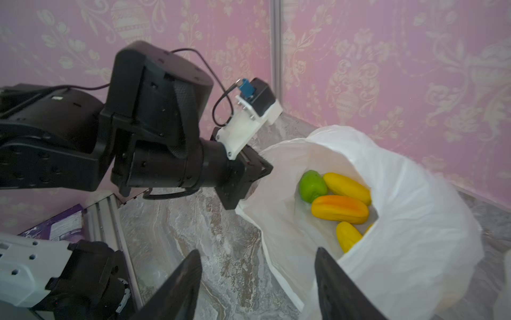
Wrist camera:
What is the lateral distance, with direction, from the gripper tips to the green apple? A rough figure will do.
=> 14 centimeters to the right
I need to know whether the orange fruit at <340, 208> is less than 80 centimeters from the hand's fingertips. Return a boolean.
=> True
Which way is the yellow fruit at <346, 187>, left or right of the gripper jaws?
=> Right
What is the remaining forward travel for the fingers to reach the yellow fruit at <346, 187>? A rough figure will do.
=> 31 centimeters
